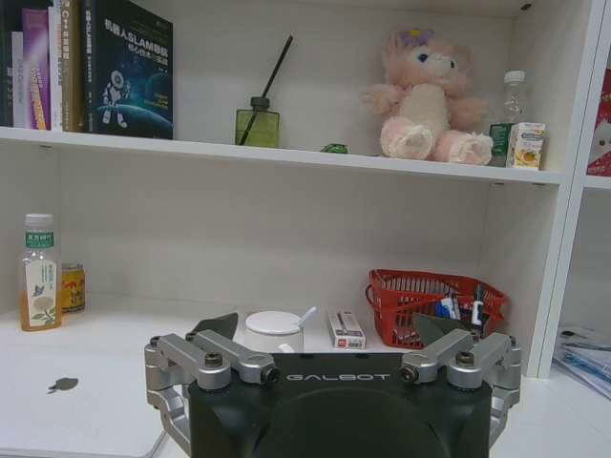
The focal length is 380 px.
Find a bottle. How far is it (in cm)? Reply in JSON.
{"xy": [39, 261], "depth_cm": 63.7}
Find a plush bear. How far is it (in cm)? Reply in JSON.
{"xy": [425, 107], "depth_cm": 68.5}
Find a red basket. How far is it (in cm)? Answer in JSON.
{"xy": [397, 295], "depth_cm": 68.1}
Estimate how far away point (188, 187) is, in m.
0.832
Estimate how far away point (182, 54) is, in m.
0.790
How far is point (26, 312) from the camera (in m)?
0.640
